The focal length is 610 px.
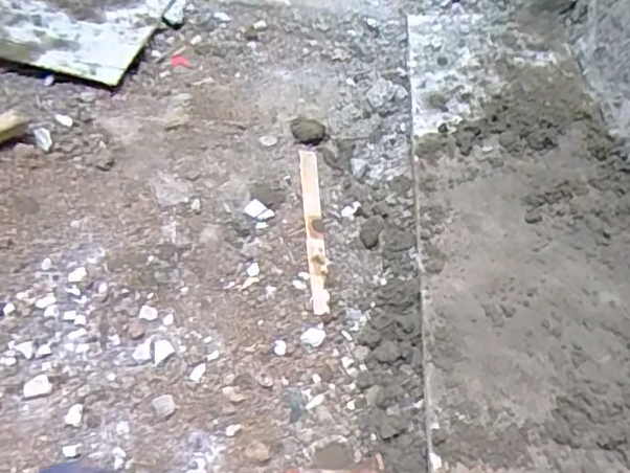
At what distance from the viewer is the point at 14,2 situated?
1124 millimetres

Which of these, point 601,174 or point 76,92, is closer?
point 601,174

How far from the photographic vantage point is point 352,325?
808 mm

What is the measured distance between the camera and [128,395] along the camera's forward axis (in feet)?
2.380

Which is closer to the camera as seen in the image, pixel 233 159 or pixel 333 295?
pixel 333 295

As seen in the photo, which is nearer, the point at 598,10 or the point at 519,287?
the point at 519,287

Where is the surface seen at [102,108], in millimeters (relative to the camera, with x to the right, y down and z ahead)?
(-369, -222, 1049)

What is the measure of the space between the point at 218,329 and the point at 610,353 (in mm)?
482

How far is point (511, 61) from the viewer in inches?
45.09

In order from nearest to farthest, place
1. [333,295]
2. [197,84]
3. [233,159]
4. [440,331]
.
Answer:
[440,331] → [333,295] → [233,159] → [197,84]

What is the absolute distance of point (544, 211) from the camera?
865 mm

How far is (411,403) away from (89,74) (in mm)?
789

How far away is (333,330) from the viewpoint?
80.6 cm

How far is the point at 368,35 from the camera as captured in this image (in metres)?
1.243

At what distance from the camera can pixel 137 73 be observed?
3.640 feet

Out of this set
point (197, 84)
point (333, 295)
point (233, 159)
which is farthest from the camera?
point (197, 84)

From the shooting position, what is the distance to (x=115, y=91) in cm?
107.3

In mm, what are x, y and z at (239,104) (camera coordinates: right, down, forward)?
(-137, -238, 1090)

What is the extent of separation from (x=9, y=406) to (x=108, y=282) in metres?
0.191

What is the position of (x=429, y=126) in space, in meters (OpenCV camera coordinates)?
(0.190, -0.183, 1.005)

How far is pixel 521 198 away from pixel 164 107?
61.8 cm

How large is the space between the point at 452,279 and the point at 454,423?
0.201 metres

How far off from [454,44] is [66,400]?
919 mm
